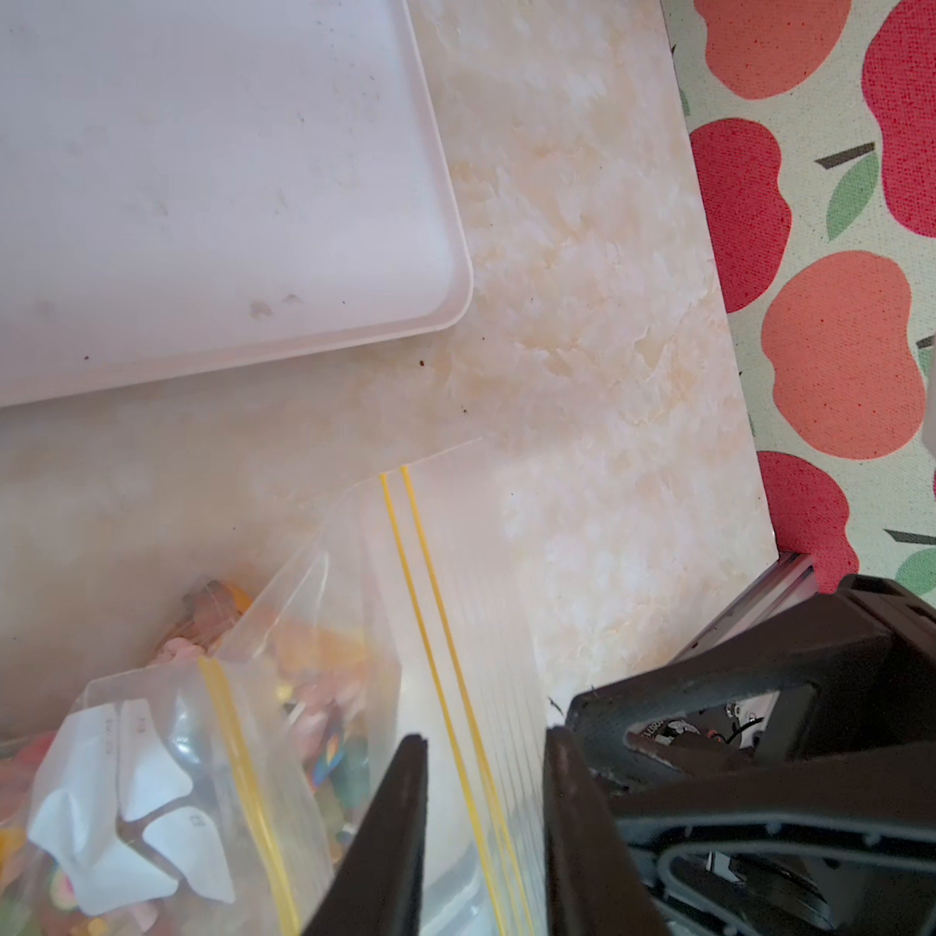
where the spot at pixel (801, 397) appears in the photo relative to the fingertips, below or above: Above.
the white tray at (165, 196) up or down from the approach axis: Up.
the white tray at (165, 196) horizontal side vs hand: Left.
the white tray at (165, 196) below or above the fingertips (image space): Above.
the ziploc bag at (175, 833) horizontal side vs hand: Left.
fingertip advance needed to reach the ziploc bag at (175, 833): 1.6 centimeters.
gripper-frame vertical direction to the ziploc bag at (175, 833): Down.
